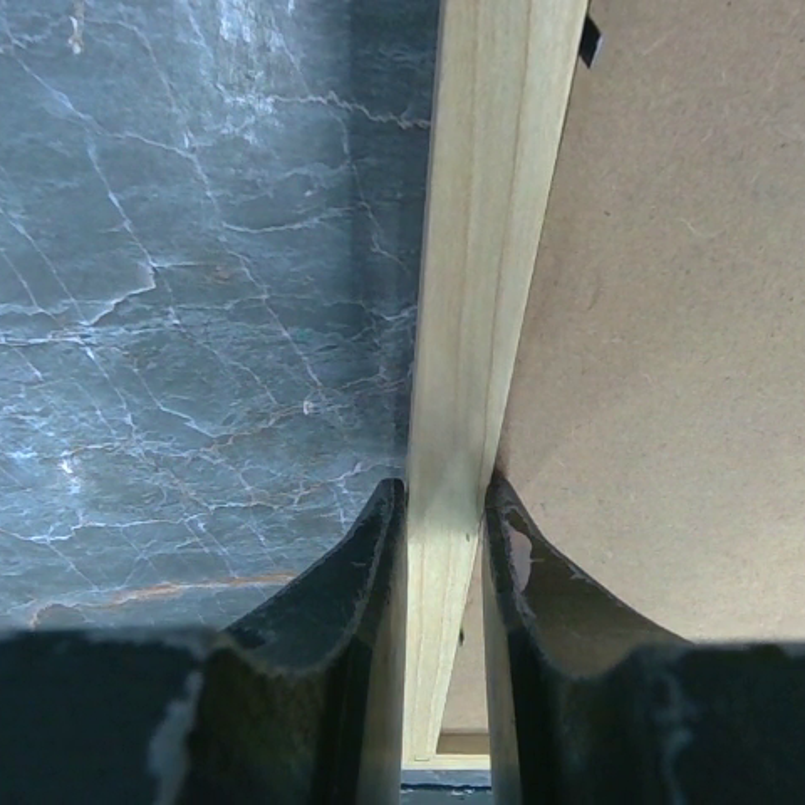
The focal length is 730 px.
- the wooden strip seen at column 505, row 37 sideways distance from gripper: 8 mm right.
- estimated depth of the wooden strip seen at column 505, row 37: 84 mm.
